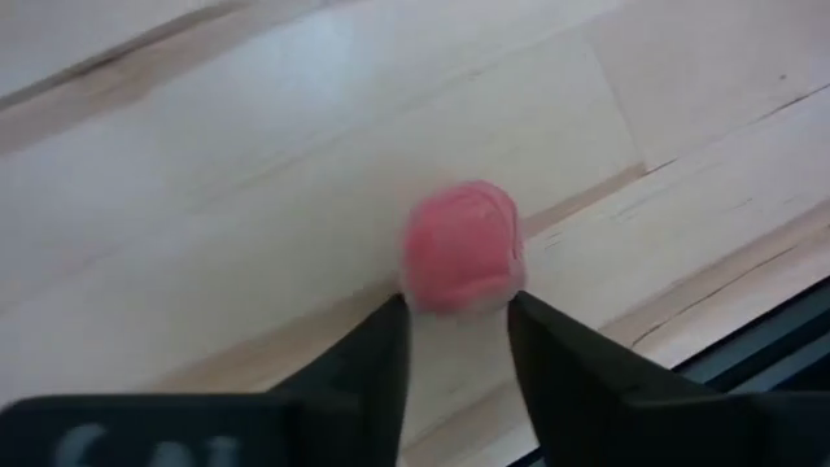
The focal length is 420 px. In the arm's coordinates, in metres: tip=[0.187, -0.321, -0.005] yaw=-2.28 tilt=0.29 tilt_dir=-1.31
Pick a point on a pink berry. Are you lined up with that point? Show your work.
Pink berry: at (462, 247)
Spot straight below the gripper: (458, 310)
Offset right in the picture ≈ 0.001 m
Offset up in the picture ≈ 0.017 m
Picture right, in the arm's axes = (cos(yaw), sin(yaw)) = (cos(-2.28), sin(-2.28)) = (-0.651, -0.759)
Picture up, in the arm's axes = (-sin(yaw), cos(yaw)) = (0.759, -0.651)
Move = offset right * picture right + offset up * picture up = 0.001 * (-0.651, -0.759) + 0.017 * (0.759, -0.651) = (0.012, -0.012) m
Goal = tip + move = (0.187, -0.321) + (0.012, -0.012) = (0.199, -0.333) m
Length of the move = sqrt(0.012^2 + (-0.012)^2) = 0.017 m
Lined up (within 0.02 m)? 0.017 < 0.02, so yes
